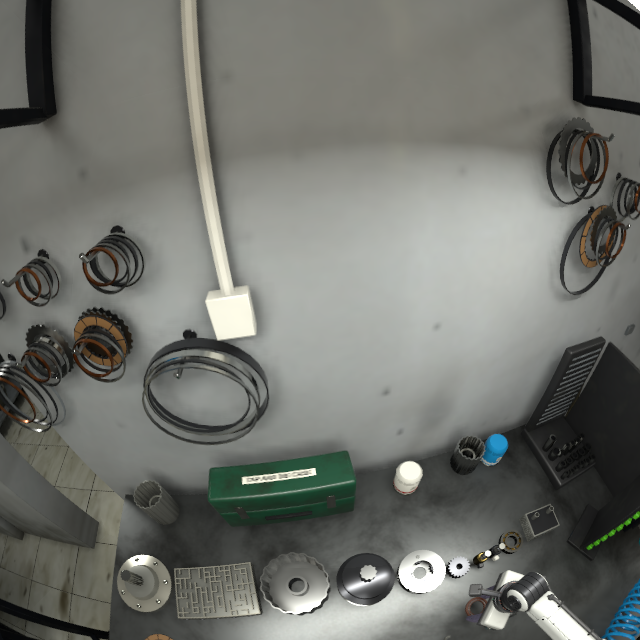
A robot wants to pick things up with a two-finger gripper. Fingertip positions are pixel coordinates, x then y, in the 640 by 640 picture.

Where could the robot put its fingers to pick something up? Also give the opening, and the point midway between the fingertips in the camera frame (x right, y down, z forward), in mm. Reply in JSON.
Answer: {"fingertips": [[403, 555], [417, 570]], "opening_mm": 57, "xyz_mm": [232, 626, 625]}

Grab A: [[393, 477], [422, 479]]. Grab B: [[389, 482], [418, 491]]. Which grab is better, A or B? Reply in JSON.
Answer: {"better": "A", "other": "slips"}

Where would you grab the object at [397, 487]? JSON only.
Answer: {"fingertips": [[393, 472], [422, 480]]}

